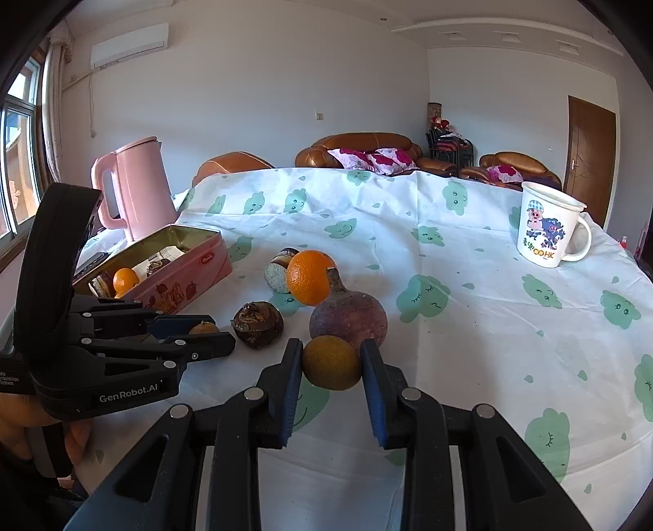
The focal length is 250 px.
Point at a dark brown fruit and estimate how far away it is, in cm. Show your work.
Location: (350, 316)
Opposite edges: (322, 302), (387, 324)
Apparent span = √((387 − 322)² + (324 − 302)²) = 69 px
True span ≈ 4.3 cm
Distance from the camera = focal length × true span / apparent span = 250 × 4.3 / 69 = 15.6 cm
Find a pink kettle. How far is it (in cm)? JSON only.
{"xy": [141, 190], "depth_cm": 39.3}
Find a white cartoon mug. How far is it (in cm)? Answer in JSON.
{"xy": [536, 246], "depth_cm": 24.3}
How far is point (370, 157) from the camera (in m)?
2.530
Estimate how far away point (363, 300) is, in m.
0.152
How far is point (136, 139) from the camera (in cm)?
150.3
